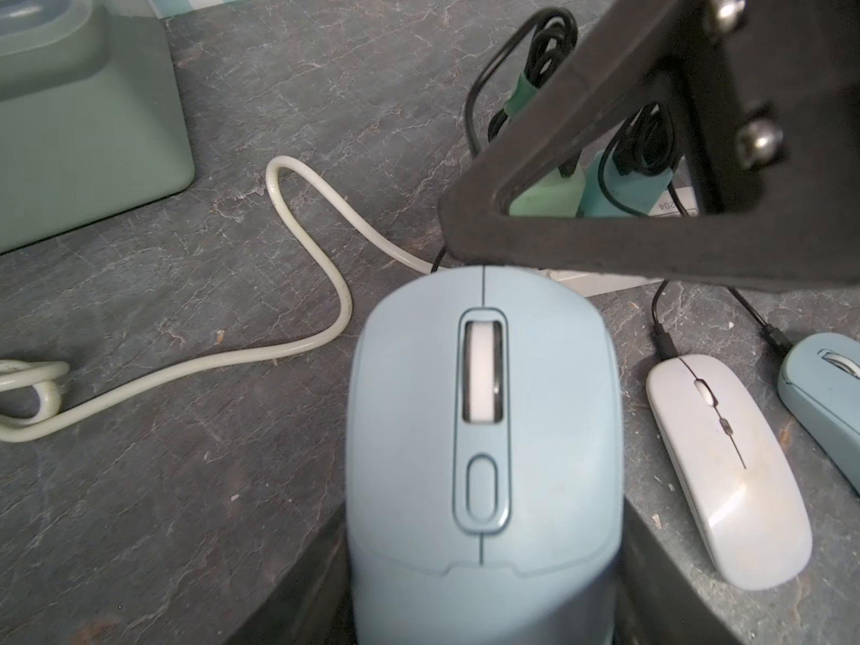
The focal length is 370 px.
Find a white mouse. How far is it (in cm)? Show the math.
Position in the image: (727, 472)
Opposite edges: (682, 488), (781, 449)
Size in pixels = √((781 - 682)² + (488 - 449)²) = 106 px
Actual size ≈ 5.6 cm
Distance = focal length × actual size / size in pixels = 370 × 5.6 / 106 = 19.5 cm
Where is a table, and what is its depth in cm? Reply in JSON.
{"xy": [152, 502], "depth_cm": 18.8}
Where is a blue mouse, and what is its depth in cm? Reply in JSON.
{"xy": [481, 445], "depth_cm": 6.7}
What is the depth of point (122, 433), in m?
0.200
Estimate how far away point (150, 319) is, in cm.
22.7
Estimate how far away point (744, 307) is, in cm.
25.1
